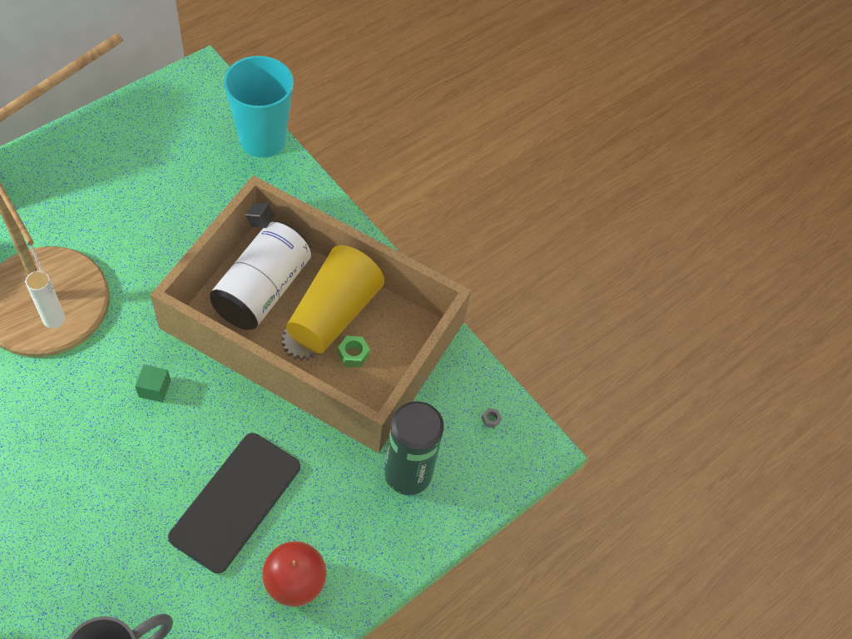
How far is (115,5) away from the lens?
1.447m

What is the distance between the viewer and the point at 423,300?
1.262 metres

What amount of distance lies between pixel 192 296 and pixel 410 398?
290 mm

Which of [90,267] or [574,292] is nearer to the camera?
[90,267]

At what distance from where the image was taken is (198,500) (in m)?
1.126

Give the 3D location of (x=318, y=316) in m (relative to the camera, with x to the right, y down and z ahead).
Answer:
(-0.121, -0.003, 1.184)

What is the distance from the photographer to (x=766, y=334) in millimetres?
2243

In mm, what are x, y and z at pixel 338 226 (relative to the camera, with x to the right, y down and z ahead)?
(-103, -109, 1239)

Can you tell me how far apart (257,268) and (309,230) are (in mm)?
98

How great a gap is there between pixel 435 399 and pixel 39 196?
0.558 meters

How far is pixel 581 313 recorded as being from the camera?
2.229m

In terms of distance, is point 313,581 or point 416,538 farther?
point 416,538

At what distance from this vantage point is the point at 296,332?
3.938ft

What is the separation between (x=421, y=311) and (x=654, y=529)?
94.0 cm

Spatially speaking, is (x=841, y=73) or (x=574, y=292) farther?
(x=841, y=73)

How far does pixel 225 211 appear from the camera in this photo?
1.236 meters

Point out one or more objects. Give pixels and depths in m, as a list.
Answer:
- cube (260, 215): 1.232 m
- nut (491, 423): 1.200 m

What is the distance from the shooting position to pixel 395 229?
7.533 ft
